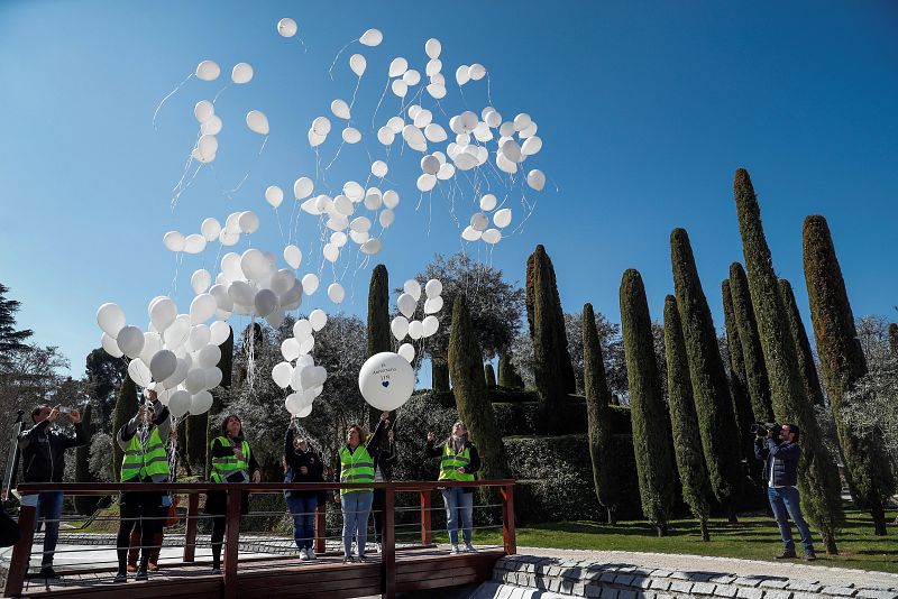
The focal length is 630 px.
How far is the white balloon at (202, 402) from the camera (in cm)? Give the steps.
Edge pixels: (201, 390), (201, 414)
Actual size: about 25.5 cm
Size in the image = 414 - 390 = 24 px
Distance = focal length * actual size / size in the image = 630 * 25.5 / 24 = 669.4 cm
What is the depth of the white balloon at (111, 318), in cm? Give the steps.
Edge pixels: (111, 302), (111, 337)
Actual size: about 33.5 cm
Size in the image = 337 - 302 = 35 px
Distance = focal length * actual size / size in the image = 630 * 33.5 / 35 = 603.0 cm
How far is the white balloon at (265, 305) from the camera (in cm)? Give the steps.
Edge pixels: (265, 288), (265, 318)
Actual size: about 31.0 cm
Size in the image = 318 - 288 = 30 px
Distance = focal length * actual size / size in the image = 630 * 31.0 / 30 = 651.0 cm
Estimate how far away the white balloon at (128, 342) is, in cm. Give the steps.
Edge pixels: (130, 325), (130, 358)
Actual size: about 30.9 cm
Size in the image = 358 - 325 = 33 px
Distance = focal length * actual size / size in the image = 630 * 30.9 / 33 = 589.9 cm
